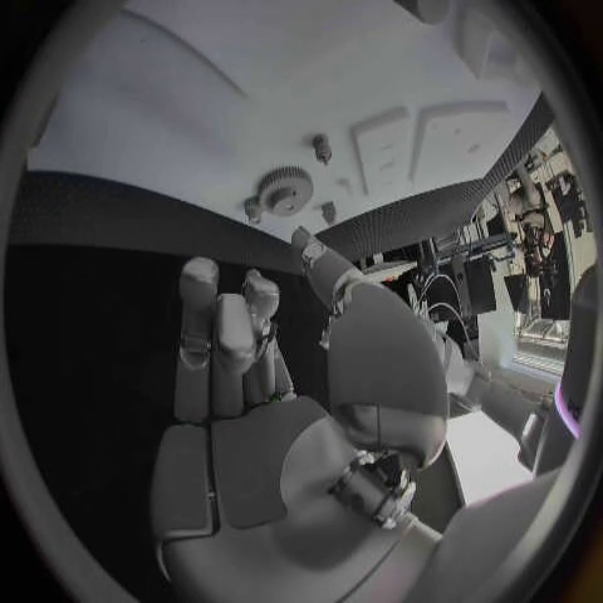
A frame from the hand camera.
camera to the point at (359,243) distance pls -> 17.5 inches
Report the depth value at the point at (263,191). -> 5.9 inches
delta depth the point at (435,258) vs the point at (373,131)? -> 30.0 inches
